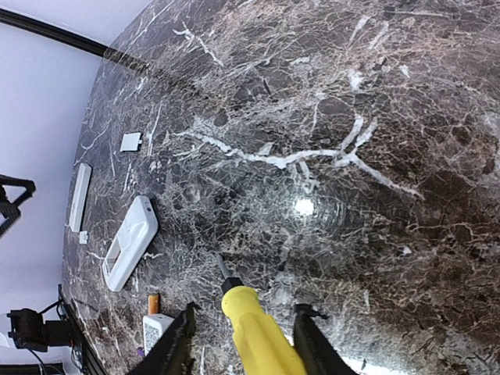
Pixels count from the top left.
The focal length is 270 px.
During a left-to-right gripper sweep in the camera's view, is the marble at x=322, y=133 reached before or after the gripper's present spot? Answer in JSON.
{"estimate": "after"}
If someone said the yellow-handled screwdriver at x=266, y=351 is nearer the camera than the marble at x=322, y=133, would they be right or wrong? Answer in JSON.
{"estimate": "right"}
